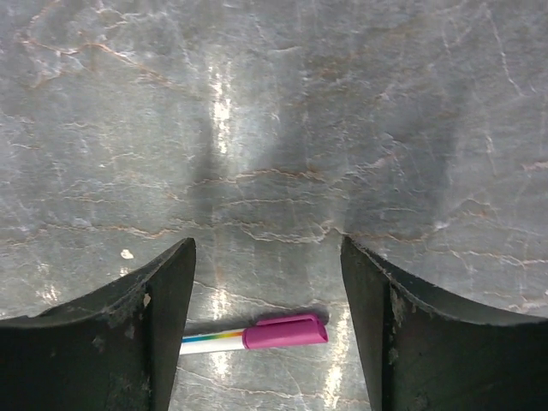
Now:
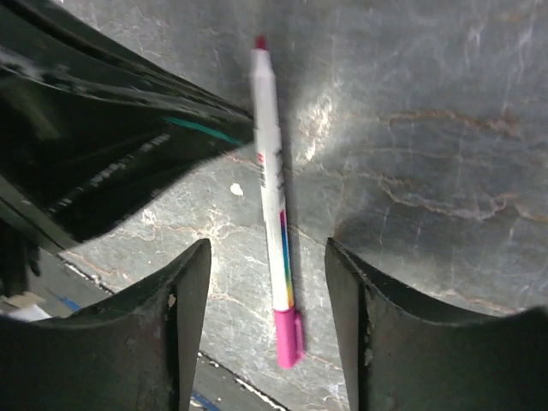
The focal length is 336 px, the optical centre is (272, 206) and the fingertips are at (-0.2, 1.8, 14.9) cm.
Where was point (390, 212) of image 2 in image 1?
[256, 249]
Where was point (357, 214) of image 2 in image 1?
[231, 255]
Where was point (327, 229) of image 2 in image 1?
[211, 272]
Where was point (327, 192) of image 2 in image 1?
[203, 242]
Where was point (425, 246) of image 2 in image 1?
[287, 269]
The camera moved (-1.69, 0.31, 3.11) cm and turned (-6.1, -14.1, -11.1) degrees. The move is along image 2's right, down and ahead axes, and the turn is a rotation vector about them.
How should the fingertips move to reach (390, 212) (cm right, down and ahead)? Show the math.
Same point in image 1: (256, 249)
Lens distortion: small
Corrected for the turn = (256, 249) rotated by (6.1, 14.1, 11.1) degrees = (334, 218)
Shift in x = 334 − 390 = -56 px
Pixels from centre = 334 − 272 = 62 px
Depth = (focal length × move right − pixels from centre × move ahead) ÷ shift = (336 × (-1.69) − 62 × 3.11) ÷ (-56) = (-567.84 − 192.82) ÷ (-56) = -760.66 ÷ (-56) = 13.6 cm
Right of the camera = (x − centre x) × depth ÷ focal length = (390 − 272) × 13.6 ÷ 336 = 4.8 cm
Down from the camera = (y − centre y) × depth ÷ focal length = (212 − 206) × 13.6 ÷ 336 = 0.2 cm
Offset = (right, down, depth) − fingertips = (4.8, 0.2, 13.6) − (-0.2, 1.8, 14.9) = (5.0, -1.6, -1.3) cm
Between the fingers? no
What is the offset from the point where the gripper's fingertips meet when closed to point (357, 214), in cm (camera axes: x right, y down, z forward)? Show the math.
Same point in image 1: (231, 255)
Lens distortion: small
Corrected for the turn = (231, 255) rotated by (6.1, 14.1, 11.1) degrees = (309, 218)
Shift in x = 309 − 357 = -48 px
Pixels from centre = 309 − 272 = 37 px
Depth = (focal length × move right − pixels from centre × move ahead) ÷ shift = (336 × (-1.69) − 37 × 3.11) ÷ (-48) = (-567.84 − 115.07) ÷ (-48) = -682.91 ÷ (-48) = 14.2 cm
Right of the camera = (x − centre x) × depth ÷ focal length = (357 − 272) × 14.2 ÷ 336 = 3.6 cm
Down from the camera = (y − centre y) × depth ÷ focal length = (214 − 206) × 14.2 ÷ 336 = 0.3 cm
Offset = (right, down, depth) − fingertips = (3.6, 0.3, 14.2) − (-0.2, 1.8, 14.9) = (3.8, -1.5, -0.7) cm
Between the fingers? maybe
